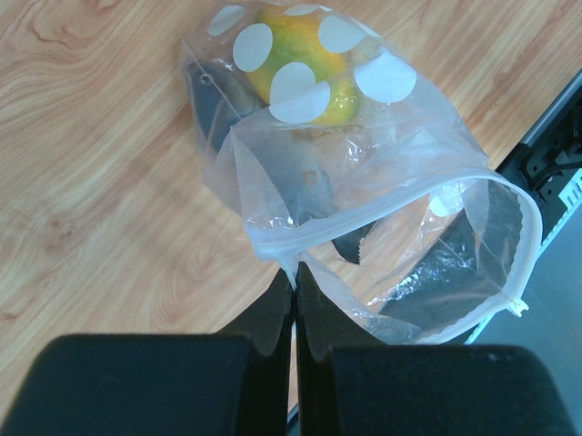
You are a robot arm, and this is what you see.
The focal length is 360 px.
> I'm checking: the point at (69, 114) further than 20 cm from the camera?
Yes.
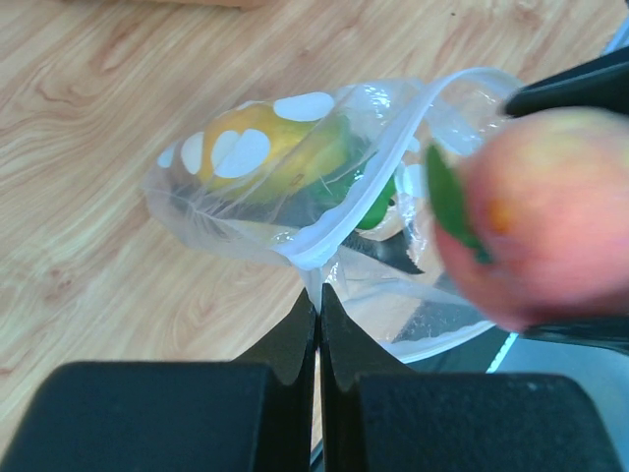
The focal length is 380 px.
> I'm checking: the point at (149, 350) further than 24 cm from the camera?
Yes.
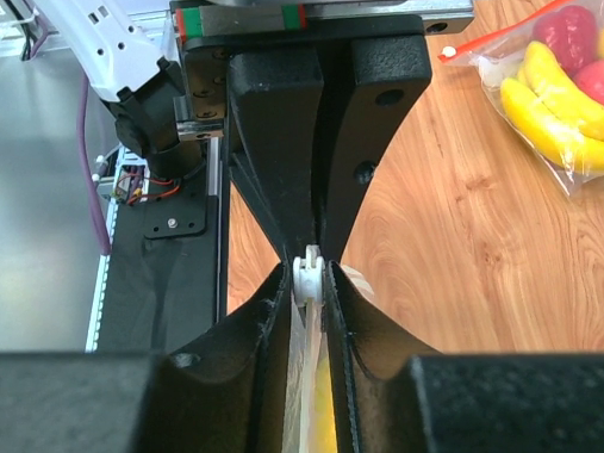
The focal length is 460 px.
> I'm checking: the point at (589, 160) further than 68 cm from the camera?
No.
